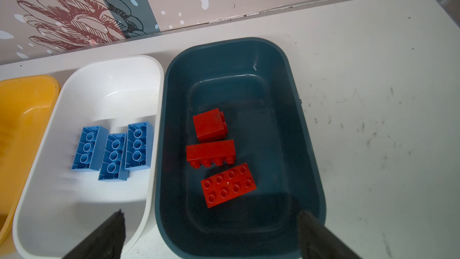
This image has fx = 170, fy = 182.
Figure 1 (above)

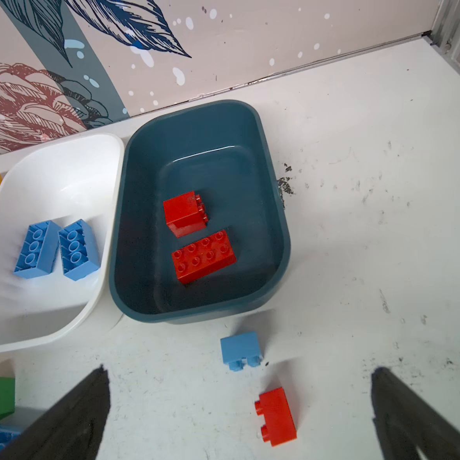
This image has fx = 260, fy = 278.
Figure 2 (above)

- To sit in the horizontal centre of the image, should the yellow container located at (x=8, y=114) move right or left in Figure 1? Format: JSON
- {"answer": "right"}
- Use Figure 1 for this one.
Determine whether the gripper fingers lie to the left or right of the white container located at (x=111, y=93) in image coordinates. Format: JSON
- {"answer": "right"}
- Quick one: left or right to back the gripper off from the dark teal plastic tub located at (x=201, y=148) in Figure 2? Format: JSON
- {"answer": "right"}
